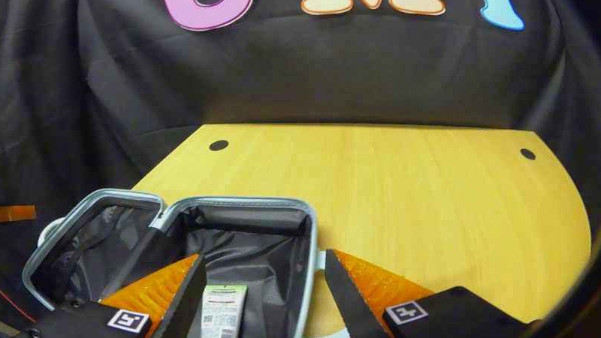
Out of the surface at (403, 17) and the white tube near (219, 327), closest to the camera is the white tube near (219, 327).
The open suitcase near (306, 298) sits 213 mm from the camera.
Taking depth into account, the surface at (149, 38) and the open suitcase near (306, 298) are 790 mm apart.
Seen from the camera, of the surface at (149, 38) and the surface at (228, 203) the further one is the surface at (149, 38).
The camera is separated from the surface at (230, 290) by 282 mm.
